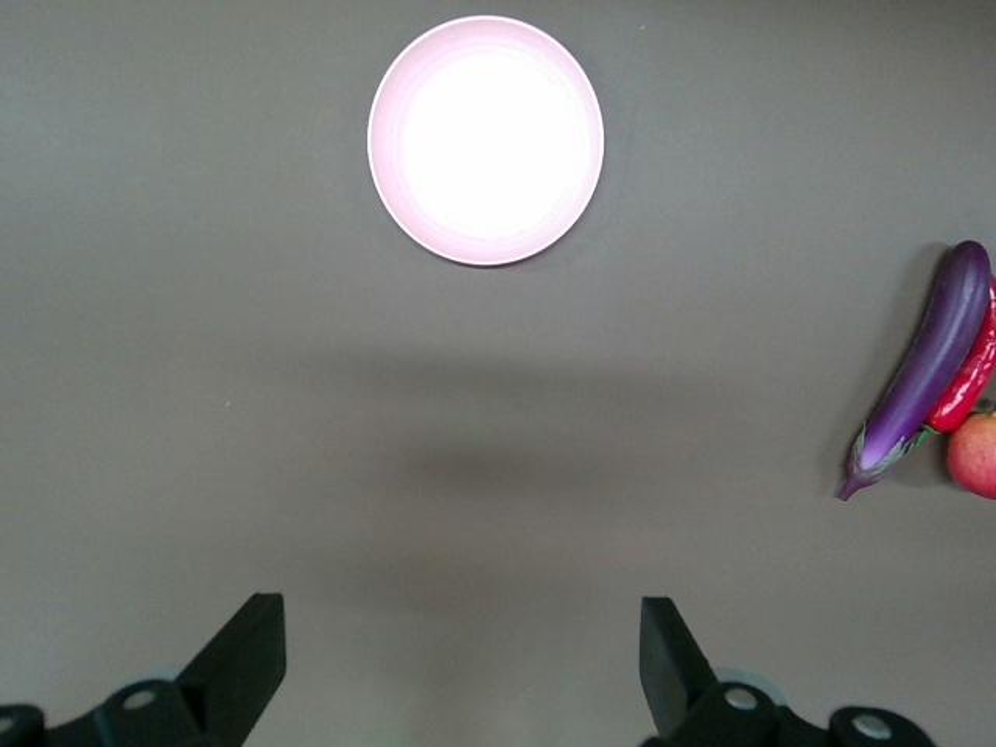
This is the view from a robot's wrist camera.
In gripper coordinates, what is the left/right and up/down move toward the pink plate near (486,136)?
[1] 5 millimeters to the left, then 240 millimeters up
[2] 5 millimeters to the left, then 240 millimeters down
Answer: [1]
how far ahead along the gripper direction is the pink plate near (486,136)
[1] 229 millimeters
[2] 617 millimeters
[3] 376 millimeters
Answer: [3]
